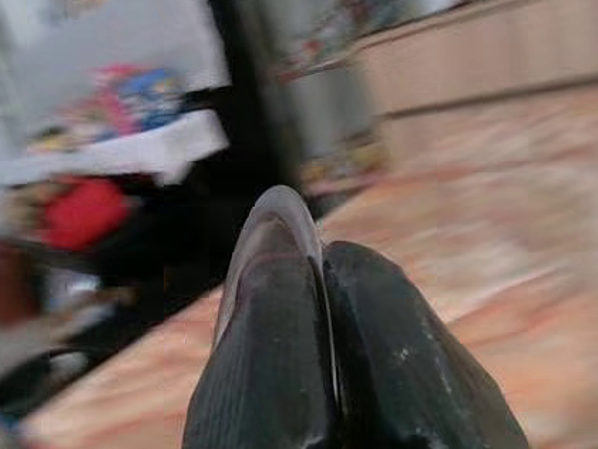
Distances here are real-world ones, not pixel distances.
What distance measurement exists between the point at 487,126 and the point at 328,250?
80.7 cm

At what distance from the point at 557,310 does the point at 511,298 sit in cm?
3.1

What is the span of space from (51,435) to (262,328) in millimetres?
374

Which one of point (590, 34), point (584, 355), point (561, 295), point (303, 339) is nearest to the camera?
point (303, 339)

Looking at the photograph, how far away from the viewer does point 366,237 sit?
1.888 feet

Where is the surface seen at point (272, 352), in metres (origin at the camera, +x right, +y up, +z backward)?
(-0.003, -0.014, -0.064)

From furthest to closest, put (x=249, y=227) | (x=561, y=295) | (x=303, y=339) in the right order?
(x=561, y=295) → (x=249, y=227) → (x=303, y=339)

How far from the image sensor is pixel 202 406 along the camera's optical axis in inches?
2.47

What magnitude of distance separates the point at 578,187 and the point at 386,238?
0.178 m

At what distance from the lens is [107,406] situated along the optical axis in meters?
0.394

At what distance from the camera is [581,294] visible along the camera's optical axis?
1.226ft

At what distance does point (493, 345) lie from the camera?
1.137ft

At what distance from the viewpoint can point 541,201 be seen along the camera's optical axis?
532mm

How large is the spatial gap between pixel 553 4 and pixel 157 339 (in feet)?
2.940

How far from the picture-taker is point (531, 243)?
0.460 meters

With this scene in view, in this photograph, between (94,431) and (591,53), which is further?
(591,53)

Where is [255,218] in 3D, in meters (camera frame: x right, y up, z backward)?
(-0.010, 0.001, -0.132)

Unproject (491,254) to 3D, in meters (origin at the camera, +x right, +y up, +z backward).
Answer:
(0.149, -0.023, -0.460)

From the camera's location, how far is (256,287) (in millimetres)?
75

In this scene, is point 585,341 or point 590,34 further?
point 590,34

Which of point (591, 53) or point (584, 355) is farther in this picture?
point (591, 53)

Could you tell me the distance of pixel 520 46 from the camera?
1.066m

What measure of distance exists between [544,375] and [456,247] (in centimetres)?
18.9
